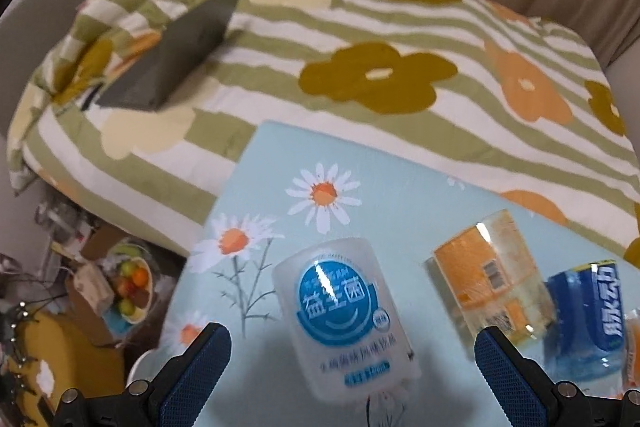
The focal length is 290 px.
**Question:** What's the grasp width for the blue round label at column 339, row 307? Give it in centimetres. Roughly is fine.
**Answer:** 4 cm, roughly.

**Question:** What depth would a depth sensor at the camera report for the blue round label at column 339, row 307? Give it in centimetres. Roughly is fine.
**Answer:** Approximately 13 cm.

